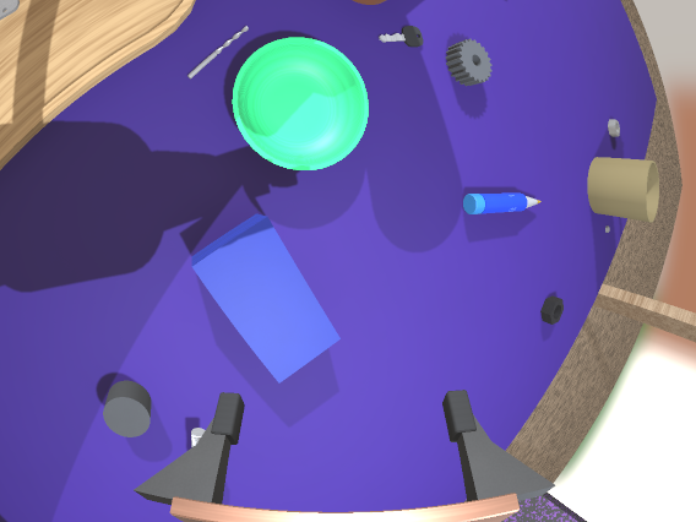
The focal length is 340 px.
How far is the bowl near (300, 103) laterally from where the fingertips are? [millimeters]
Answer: left: 27 millimeters
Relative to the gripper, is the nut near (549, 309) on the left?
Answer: no
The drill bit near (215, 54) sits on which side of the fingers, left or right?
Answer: left
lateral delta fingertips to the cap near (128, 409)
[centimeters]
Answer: left: 14.5 centimeters
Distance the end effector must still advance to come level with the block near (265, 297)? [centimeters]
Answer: 8.8 centimeters
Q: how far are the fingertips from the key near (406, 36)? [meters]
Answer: 0.273 meters
